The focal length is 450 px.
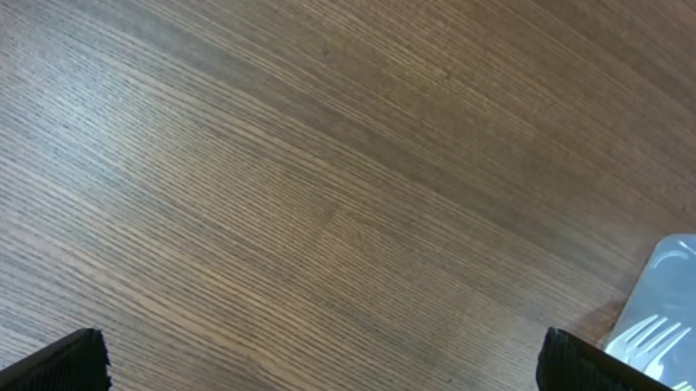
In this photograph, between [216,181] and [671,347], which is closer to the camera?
[216,181]

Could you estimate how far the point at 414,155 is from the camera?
10.41 inches

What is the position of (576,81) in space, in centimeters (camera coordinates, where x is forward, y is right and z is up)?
(29.7, 14.8, 7.4)

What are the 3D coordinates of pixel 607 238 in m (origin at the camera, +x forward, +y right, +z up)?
(0.300, 0.168, -0.028)

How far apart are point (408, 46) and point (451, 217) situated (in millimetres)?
104

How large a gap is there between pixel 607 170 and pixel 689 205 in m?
0.072

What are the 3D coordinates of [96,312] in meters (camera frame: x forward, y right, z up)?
(0.216, -0.124, -0.058)

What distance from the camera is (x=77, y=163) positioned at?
0.216 meters

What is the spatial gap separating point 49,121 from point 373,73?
0.561ft

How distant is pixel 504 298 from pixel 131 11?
264mm

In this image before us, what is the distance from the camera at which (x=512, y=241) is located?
280mm

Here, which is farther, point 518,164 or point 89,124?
point 518,164

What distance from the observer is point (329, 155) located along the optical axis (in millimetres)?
251

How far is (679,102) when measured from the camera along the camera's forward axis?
0.320m

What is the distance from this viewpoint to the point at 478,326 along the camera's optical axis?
27.2 centimetres

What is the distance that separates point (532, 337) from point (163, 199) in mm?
230

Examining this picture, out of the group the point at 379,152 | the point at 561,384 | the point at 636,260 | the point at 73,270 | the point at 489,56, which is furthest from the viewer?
the point at 636,260

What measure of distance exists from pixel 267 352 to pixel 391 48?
0.603 ft

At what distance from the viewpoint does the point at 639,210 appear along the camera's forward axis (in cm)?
30.8

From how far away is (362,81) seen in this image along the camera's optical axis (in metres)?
0.257

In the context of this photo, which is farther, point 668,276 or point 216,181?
point 668,276

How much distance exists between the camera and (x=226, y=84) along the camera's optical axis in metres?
0.237

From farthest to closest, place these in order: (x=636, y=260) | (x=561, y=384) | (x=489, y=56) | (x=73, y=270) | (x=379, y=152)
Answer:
1. (x=636, y=260)
2. (x=489, y=56)
3. (x=379, y=152)
4. (x=73, y=270)
5. (x=561, y=384)
